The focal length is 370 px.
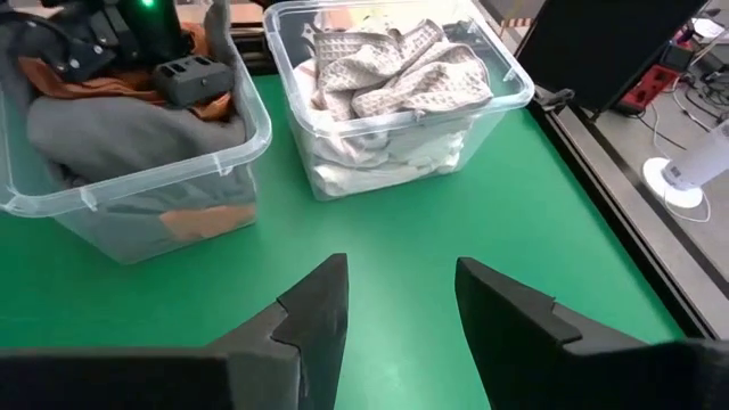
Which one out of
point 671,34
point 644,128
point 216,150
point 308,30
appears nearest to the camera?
point 216,150

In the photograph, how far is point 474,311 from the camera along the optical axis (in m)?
0.092

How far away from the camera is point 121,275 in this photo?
14.41 inches

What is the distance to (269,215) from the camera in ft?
1.407

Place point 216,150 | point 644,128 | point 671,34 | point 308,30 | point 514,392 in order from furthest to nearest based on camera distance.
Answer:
point 644,128
point 671,34
point 308,30
point 216,150
point 514,392

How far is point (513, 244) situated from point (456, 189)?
10.0cm

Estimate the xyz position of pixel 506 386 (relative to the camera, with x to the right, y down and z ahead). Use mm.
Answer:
(29, 38, 77)

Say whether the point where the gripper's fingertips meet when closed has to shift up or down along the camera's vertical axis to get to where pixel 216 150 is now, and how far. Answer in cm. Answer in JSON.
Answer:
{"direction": "up", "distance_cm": 6.2}

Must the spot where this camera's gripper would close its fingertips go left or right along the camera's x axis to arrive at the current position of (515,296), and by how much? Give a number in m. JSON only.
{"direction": "right", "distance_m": 0.020}

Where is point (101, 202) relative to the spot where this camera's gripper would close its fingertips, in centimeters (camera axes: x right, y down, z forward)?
(-20.4, -2.1, 15.5)

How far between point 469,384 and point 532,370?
0.342m

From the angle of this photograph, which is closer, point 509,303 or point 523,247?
point 509,303

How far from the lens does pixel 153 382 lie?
0.110 ft

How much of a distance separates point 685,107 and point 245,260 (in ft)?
9.136

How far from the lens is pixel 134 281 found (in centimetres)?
36.5

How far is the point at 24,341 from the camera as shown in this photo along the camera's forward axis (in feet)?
1.059

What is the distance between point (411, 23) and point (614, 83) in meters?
1.859

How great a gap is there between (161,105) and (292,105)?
0.343 ft

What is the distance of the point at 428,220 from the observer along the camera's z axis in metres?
0.461

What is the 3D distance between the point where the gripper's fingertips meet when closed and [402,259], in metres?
0.322

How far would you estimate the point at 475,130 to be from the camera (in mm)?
422

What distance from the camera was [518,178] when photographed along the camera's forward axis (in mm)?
523

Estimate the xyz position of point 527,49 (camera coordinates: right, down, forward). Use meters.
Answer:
(0.800, -0.793, 1.861)

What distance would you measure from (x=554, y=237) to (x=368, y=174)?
0.257m

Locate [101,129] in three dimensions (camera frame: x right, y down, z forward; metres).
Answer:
(-0.198, -0.056, 0.269)

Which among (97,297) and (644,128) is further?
(644,128)

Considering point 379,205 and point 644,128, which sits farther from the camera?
point 644,128
